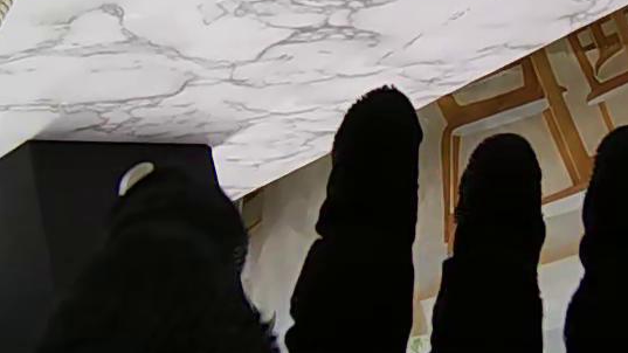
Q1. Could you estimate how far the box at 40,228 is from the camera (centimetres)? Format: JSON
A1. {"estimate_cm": 47.4}

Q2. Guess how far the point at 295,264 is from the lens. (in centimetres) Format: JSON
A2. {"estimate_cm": 89.6}

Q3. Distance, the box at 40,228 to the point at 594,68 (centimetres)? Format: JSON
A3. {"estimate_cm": 51.8}

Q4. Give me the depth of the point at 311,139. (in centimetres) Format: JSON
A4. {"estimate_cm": 63.5}

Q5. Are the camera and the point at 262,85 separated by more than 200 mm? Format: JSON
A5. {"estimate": true}

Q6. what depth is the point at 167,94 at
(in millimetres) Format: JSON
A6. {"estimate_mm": 442}

